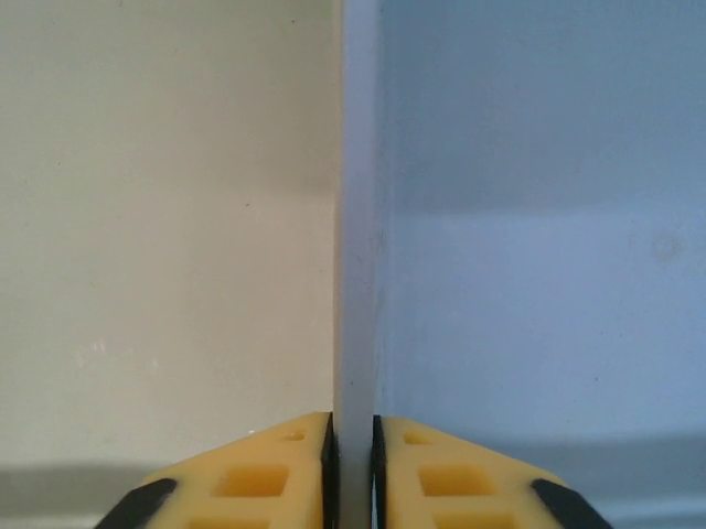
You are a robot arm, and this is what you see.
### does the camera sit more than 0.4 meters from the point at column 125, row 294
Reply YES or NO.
NO

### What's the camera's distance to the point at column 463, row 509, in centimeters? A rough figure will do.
I'd estimate 6 centimeters.

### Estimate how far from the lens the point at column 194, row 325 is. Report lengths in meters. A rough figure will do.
About 0.16 meters.

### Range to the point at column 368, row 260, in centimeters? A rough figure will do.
8 centimeters or so.

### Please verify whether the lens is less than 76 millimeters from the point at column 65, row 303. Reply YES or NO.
NO

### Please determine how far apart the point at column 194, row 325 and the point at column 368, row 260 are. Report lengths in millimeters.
That's roughly 108 millimeters.

